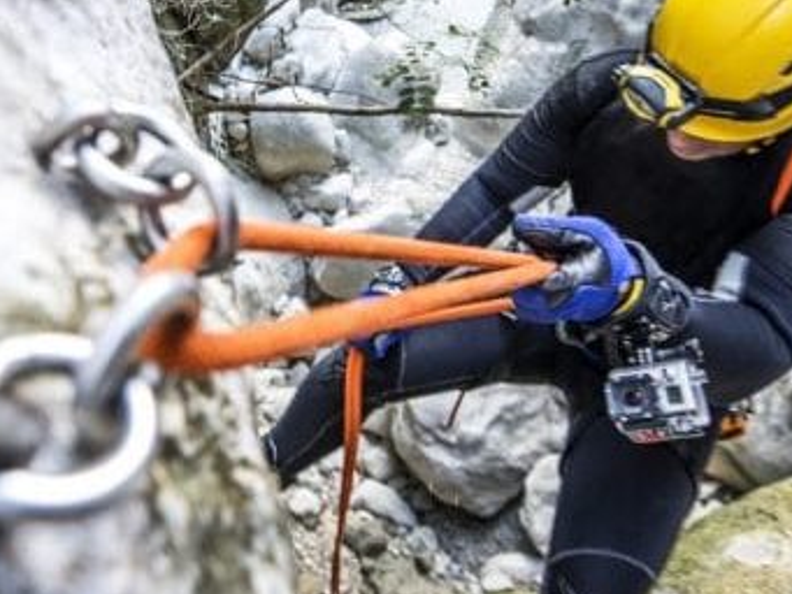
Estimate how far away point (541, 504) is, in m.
2.832
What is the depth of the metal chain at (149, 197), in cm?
63.2
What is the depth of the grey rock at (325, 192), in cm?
397.9
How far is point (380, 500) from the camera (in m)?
2.858
